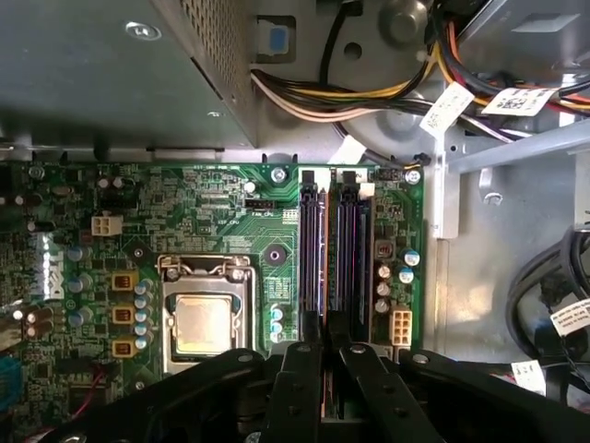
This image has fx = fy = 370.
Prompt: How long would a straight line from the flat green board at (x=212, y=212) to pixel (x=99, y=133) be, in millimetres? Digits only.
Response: 66

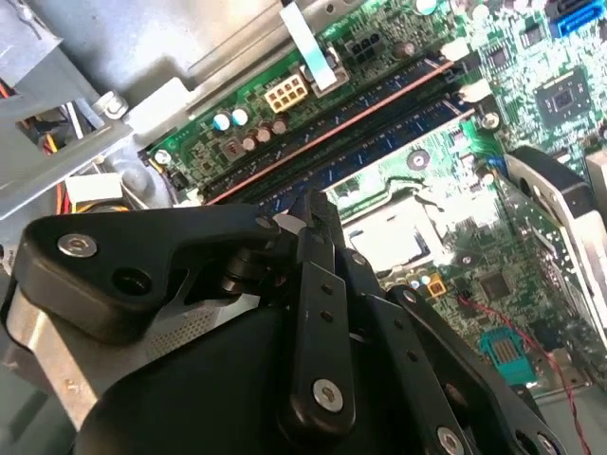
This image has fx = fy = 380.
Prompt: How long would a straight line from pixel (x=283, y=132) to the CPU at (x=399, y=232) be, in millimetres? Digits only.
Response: 90

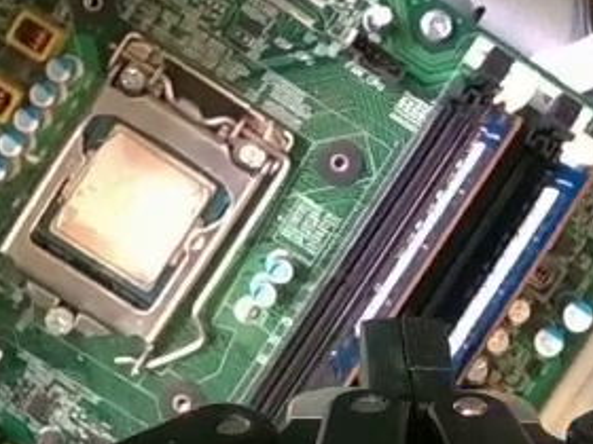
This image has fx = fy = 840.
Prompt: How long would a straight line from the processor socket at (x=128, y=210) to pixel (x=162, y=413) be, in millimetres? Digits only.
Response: 55

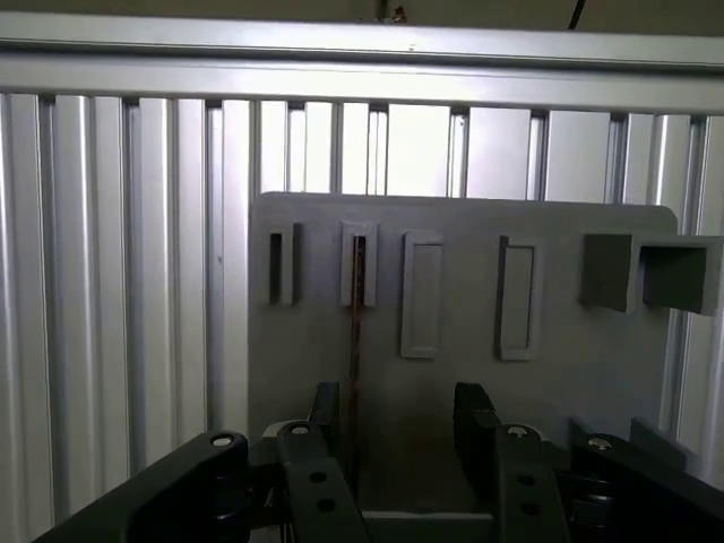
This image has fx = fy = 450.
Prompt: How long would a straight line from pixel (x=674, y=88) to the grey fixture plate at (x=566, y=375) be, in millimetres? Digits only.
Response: 150

